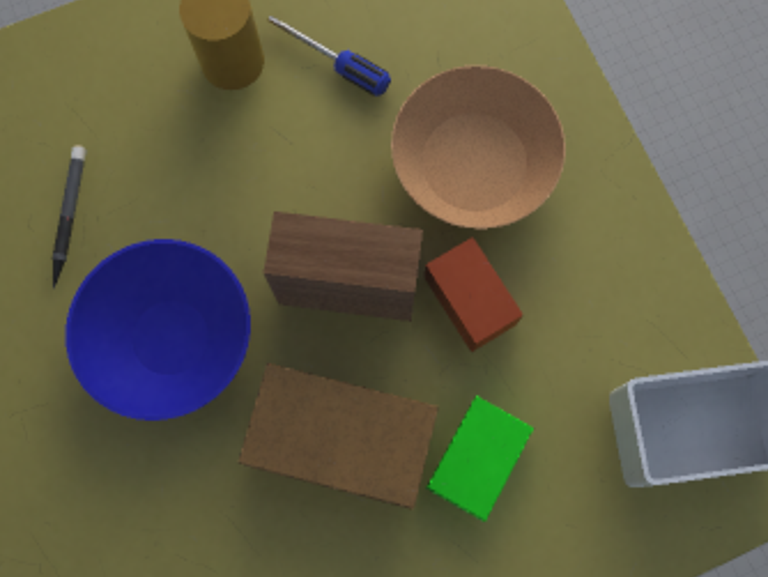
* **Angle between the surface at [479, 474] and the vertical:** 90°
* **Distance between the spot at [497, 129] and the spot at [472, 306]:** 5.8 inches
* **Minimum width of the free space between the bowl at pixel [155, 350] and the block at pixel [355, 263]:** 0.7 inches
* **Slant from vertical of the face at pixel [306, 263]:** 90°
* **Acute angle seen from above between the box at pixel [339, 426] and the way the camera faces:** 75°
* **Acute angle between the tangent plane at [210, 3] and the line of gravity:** 90°
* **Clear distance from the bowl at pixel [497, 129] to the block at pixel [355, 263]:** 1.1 inches
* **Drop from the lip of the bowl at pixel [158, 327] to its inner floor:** 1.5 inches
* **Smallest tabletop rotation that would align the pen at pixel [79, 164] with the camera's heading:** 6°
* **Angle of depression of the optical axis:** 77°
